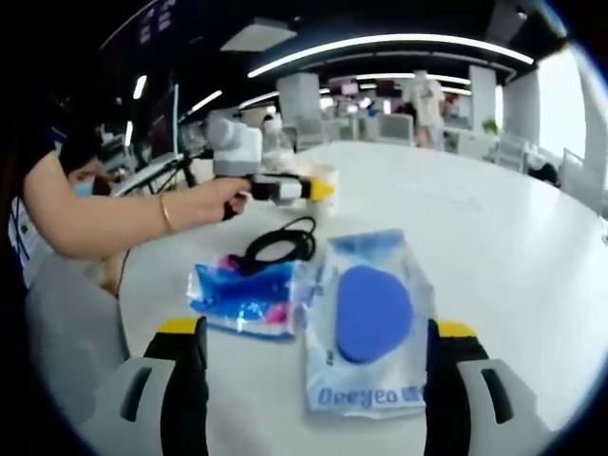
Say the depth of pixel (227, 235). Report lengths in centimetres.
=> Estimated at 34.5 cm.
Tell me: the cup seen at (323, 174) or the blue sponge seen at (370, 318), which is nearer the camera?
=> Pretty sure it's the blue sponge.
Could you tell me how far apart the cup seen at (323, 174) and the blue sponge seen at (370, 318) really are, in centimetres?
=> About 23.3 cm apart.
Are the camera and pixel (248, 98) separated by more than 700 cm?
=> no
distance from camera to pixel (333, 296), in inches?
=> Around 7.9 in.
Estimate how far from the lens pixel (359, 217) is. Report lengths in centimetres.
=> It's 34.3 cm away.
